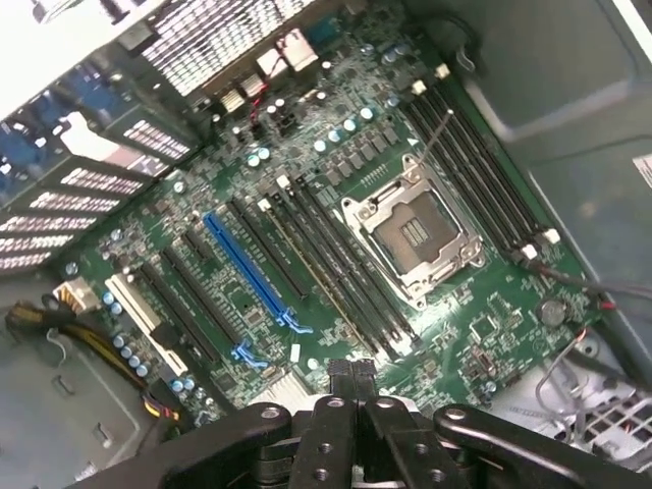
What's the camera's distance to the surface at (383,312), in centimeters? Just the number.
30.2
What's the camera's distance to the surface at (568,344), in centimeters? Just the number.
31.4
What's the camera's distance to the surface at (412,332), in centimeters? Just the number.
30.0
